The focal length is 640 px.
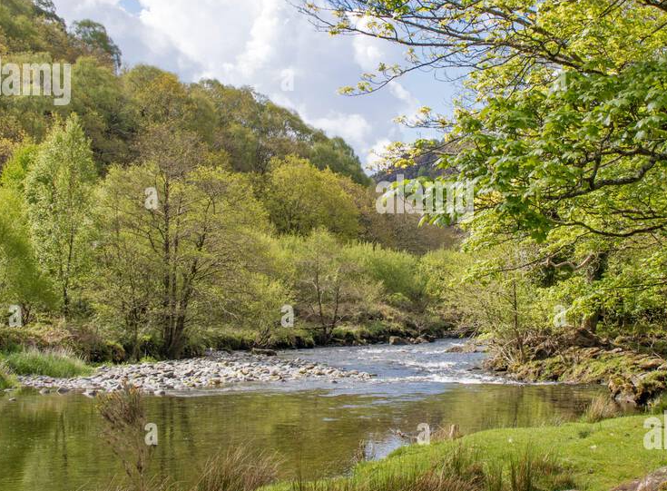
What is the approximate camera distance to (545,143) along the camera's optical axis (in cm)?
611

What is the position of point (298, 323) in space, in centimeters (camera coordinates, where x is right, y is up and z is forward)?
(-242, -577, 4851)

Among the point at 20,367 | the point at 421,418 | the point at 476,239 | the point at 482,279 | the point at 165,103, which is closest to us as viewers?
the point at 476,239

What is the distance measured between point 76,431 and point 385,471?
28.5 ft

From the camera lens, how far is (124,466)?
9089 millimetres

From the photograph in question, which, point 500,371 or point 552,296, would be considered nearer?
point 552,296

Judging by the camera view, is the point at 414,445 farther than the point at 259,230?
No

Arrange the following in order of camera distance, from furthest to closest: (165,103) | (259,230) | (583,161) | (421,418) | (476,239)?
(165,103) > (259,230) > (421,418) > (476,239) > (583,161)

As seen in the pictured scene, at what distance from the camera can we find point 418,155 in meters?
11.6

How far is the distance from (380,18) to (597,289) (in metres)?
8.20

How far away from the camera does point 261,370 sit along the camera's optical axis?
2844 centimetres

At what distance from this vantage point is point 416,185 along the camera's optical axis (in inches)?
259

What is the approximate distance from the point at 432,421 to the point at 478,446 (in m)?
6.11

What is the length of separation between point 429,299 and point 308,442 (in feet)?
169

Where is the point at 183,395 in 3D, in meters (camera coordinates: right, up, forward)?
(-4.82, -4.95, 22.25)

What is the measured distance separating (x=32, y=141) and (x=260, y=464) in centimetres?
5586

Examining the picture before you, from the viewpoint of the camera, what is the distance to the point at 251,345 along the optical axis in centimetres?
4033

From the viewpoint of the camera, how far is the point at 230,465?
931 cm

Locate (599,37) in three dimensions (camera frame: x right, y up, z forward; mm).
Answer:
(4689, 3670, 10807)

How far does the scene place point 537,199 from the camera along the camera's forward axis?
663 centimetres

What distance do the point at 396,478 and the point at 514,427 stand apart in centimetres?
826

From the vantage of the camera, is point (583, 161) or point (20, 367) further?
point (20, 367)

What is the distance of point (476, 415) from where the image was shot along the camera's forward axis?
1840 cm
